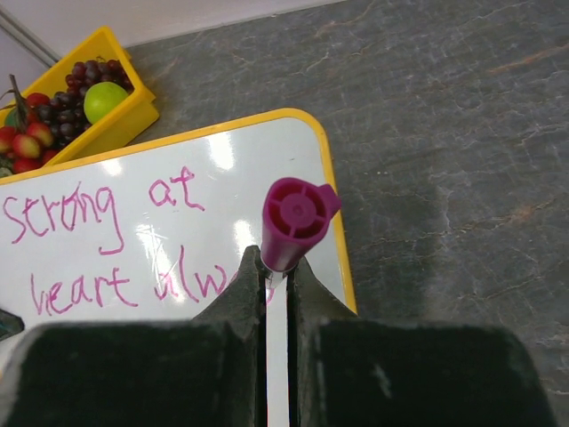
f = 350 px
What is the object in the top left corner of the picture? It is a yellow container holding fruit.
nearer the camera? the spot at pixel (267, 34) or the magenta marker located at (298, 222) the magenta marker located at (298, 222)
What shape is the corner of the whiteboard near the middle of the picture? The corner of the whiteboard is rounded.
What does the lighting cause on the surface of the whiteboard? Bright glare spots
What's the range from the camera to the spot at pixel (532, 210)? 30.3cm
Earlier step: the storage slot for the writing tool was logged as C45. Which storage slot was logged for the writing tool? The storage slot logged was C45.
Compute the depth of the spot at pixel (455, 253) in camera coordinates. 31.2cm
Tell me if the spot at pixel (305, 128) is beyond 50cm from the camera. no
